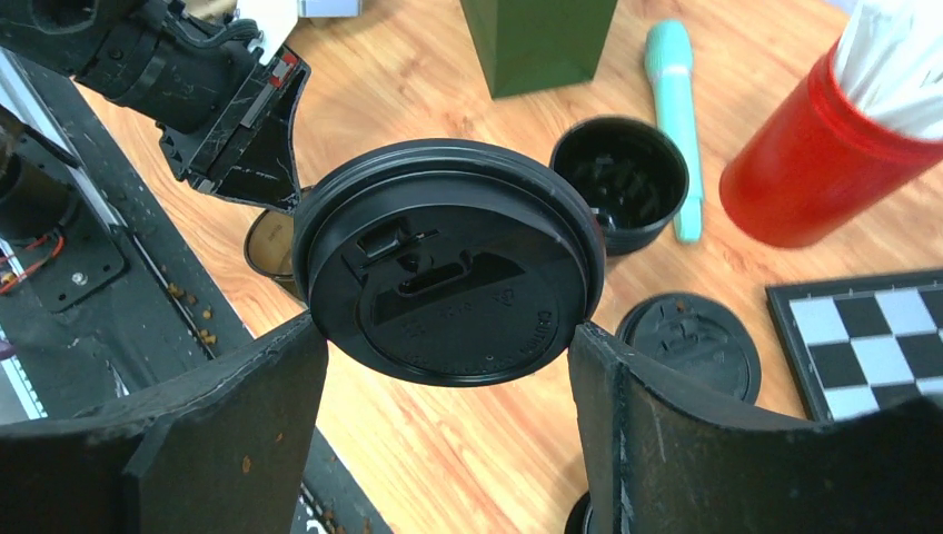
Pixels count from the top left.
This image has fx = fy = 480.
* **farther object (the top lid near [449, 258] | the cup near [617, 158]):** the cup
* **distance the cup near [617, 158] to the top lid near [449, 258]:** 10.4 inches
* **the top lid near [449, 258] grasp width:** 3.3 inches
